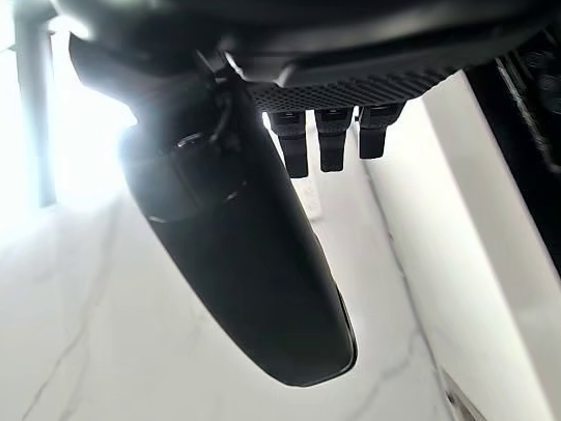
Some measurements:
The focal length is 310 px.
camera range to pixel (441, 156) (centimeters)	28
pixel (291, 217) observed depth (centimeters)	7
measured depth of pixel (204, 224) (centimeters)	6
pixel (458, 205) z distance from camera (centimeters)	27
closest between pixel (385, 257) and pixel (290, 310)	pixel (290, 310)
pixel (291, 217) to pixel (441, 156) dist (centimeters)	26
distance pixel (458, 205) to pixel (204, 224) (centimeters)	27
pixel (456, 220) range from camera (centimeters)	28
